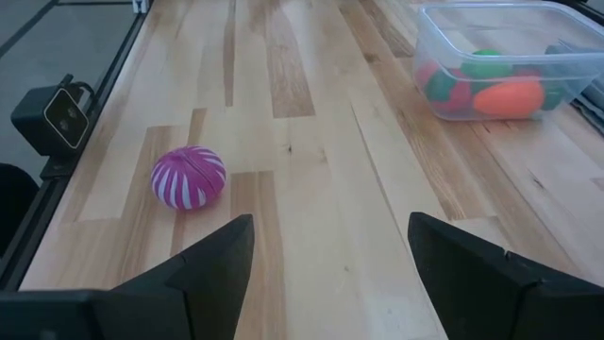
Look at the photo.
Looking through the camera, the purple ball at (190, 174) is about 22.6 centimetres away.
Relative to the gripper, the purple ball at (190, 174) is on the left.
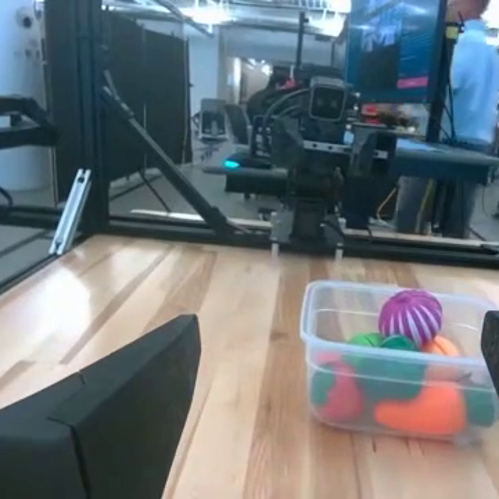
Looking through the camera, the spiky purple ball at (410, 318) is about 37.1 centimetres away.
Relative to the gripper, the spiky purple ball at (410, 318) is on the right.
